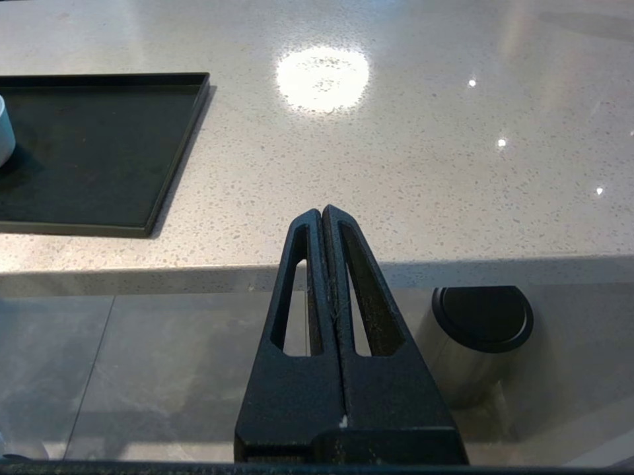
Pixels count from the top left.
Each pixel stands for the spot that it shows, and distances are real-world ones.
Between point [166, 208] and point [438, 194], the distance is 231 mm.
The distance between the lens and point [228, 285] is 323 mm.
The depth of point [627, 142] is 403 mm.
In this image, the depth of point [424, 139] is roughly 408 mm.
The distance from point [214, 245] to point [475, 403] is 868 mm.
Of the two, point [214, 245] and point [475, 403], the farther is point [475, 403].
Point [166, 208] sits 352 mm from the camera.
